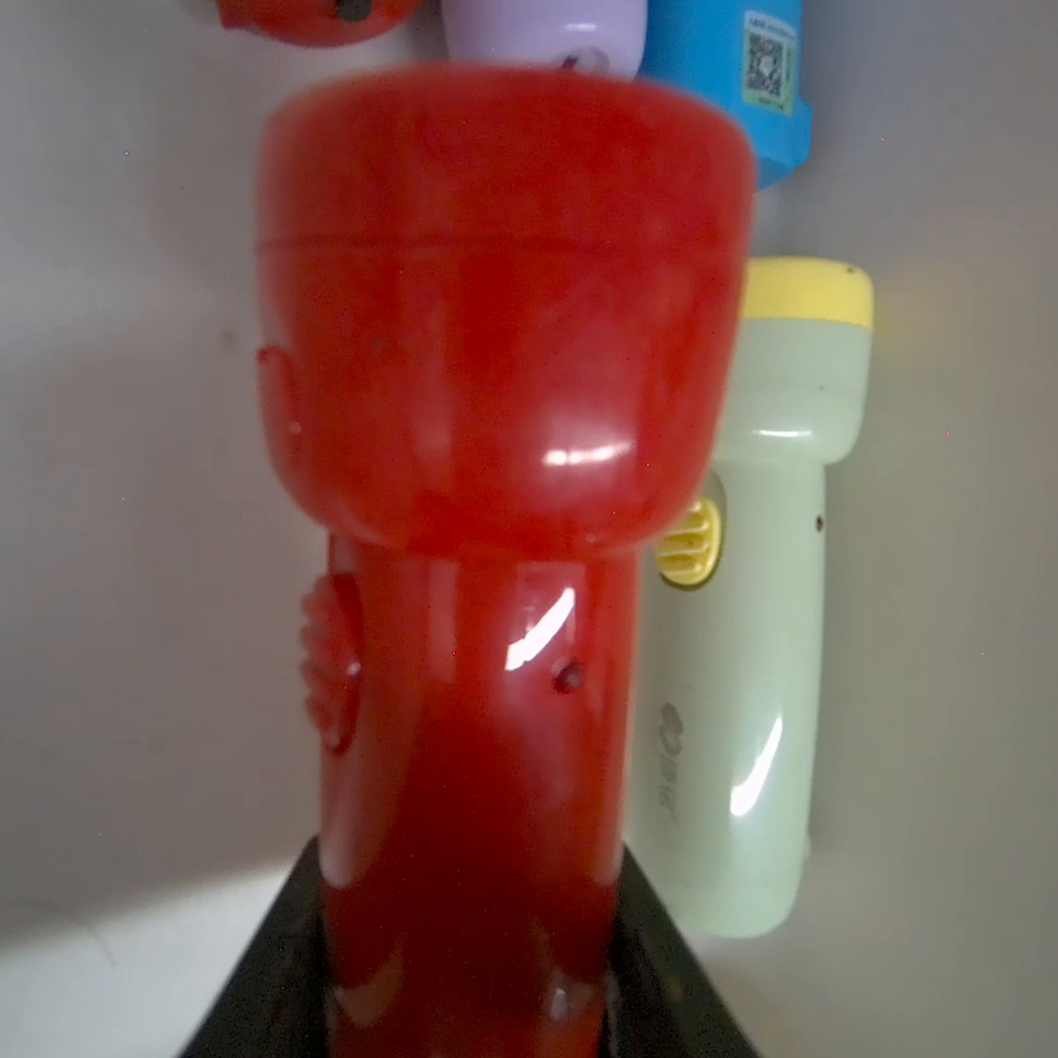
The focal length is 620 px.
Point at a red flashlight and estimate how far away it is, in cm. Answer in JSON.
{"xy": [295, 5], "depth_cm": 10.3}
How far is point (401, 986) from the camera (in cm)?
6.1
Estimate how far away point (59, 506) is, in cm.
10.6
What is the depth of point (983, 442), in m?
0.107
